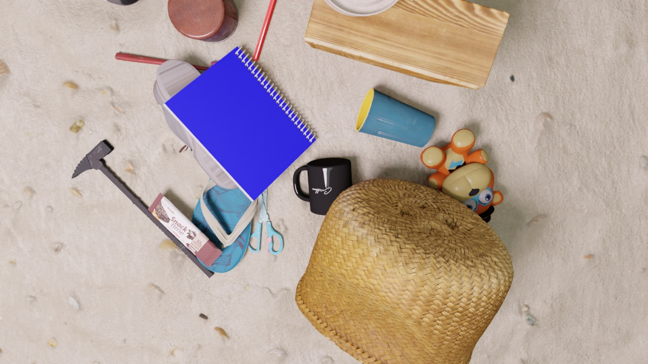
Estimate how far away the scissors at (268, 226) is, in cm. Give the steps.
Opposite edges: (266, 189), (253, 252)
Real size across the view ≈ 12.4 cm
Apparent size = √((266 − 253)² + (252 − 189)²) = 64 px
Focal length ≈ 460 px
Distance = focal length × real size ÷ apparent size = 460 × 12.4 ÷ 64 = 89.1 cm
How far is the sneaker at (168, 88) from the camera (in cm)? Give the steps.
Opposite edges: (177, 60), (219, 186)
Real size across the view ≈ 23.1 cm
Apparent size = √((219 − 177)² + (186 − 60)²) = 133 px
Distance = focal length × real size ÷ apparent size = 460 × 23.1 ÷ 133 = 79.9 cm
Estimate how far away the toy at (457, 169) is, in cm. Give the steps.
Opposite edges: (444, 146), (487, 222)
Real size across the view ≈ 15.5 cm
Apparent size = √((487 − 444)² + (222 − 146)²) = 87 px
Distance = focal length × real size ÷ apparent size = 460 × 15.5 ÷ 87 = 82.0 cm
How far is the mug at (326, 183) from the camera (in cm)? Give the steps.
Opposite edges: (293, 184), (352, 184)
Real size across the view ≈ 10.7 cm
Apparent size = 352 − 293 = 59 px
Distance = focal length × real size ÷ apparent size = 460 × 10.7 ÷ 59 = 83.4 cm
